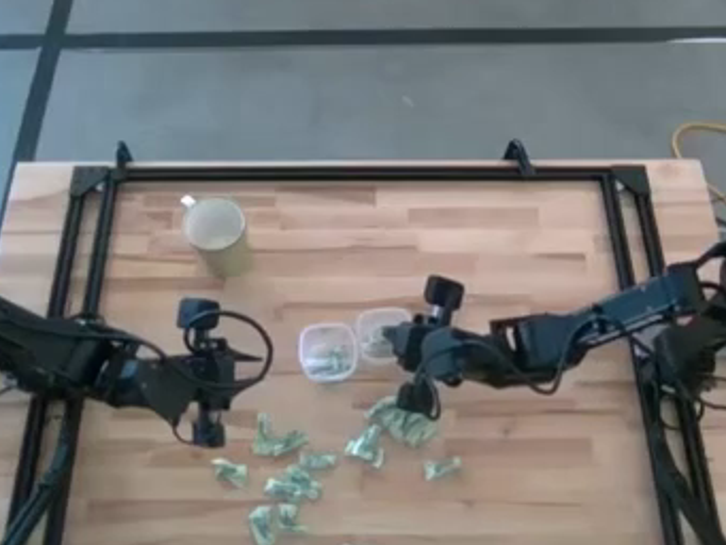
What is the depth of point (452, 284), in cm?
92.6
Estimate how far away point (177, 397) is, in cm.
74.2
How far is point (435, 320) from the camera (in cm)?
93.8
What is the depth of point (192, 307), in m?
0.868
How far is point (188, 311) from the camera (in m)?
0.878
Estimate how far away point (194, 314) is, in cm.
86.4
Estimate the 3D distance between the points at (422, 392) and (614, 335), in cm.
27.3
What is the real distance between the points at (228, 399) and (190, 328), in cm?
10.3
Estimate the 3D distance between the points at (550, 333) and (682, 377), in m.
0.242
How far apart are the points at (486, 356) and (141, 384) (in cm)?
39.4
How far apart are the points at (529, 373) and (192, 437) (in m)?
0.428
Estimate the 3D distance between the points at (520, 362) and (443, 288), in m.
0.152
